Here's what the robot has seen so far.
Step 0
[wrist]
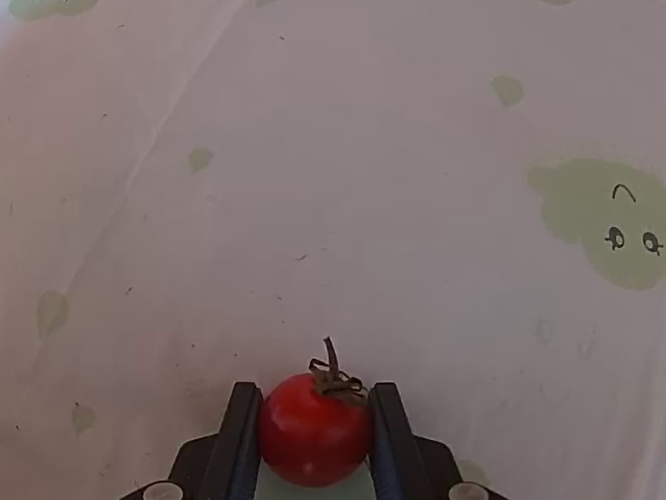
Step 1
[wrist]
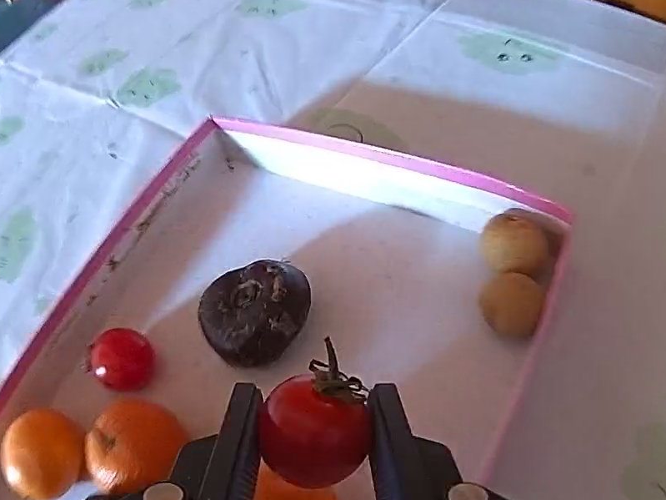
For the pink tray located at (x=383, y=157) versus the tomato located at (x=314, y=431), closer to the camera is the tomato.
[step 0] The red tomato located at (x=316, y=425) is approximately 2.8cm in width.
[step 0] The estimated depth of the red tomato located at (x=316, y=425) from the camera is 10.5cm.
